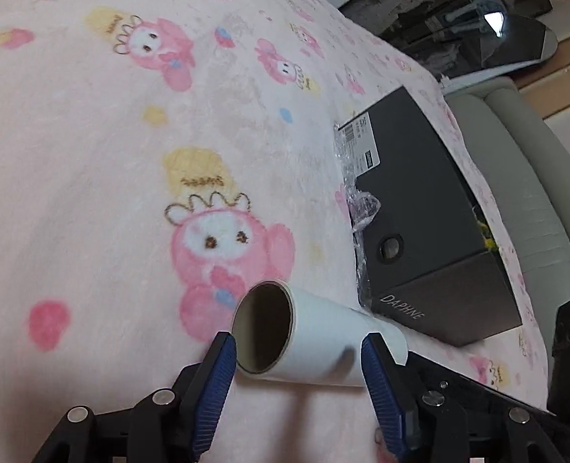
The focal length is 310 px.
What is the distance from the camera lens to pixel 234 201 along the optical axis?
167 mm

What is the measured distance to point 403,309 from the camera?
253mm

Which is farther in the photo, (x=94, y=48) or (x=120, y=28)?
(x=120, y=28)

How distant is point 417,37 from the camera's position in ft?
5.389

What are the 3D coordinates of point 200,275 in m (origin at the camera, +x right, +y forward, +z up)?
(-0.038, 0.131, -0.019)

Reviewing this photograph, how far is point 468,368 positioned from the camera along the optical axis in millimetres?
346

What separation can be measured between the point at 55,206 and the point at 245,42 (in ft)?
0.871

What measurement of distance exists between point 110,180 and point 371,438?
21.5cm

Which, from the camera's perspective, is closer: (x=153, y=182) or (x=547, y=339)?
(x=153, y=182)

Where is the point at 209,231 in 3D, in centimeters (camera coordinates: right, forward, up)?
(-3.7, 14.5, 0.1)

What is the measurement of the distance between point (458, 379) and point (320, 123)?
0.265 meters

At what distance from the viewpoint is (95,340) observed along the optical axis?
3.46 inches

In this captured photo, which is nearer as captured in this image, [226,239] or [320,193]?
[226,239]

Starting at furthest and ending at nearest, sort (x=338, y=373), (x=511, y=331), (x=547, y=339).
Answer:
(x=547, y=339) → (x=511, y=331) → (x=338, y=373)

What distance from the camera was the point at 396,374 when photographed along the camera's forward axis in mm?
81

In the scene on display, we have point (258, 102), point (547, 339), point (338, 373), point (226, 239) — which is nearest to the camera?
point (338, 373)

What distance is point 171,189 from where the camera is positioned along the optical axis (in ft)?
0.455

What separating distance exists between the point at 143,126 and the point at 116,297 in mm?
90

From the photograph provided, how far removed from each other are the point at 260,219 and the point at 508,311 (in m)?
0.304

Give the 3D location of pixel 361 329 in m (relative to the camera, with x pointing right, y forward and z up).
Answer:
(0.036, 0.136, -0.046)

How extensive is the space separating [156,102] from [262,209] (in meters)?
0.092

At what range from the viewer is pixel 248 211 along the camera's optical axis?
0.171 metres

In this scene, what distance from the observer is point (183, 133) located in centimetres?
16.0
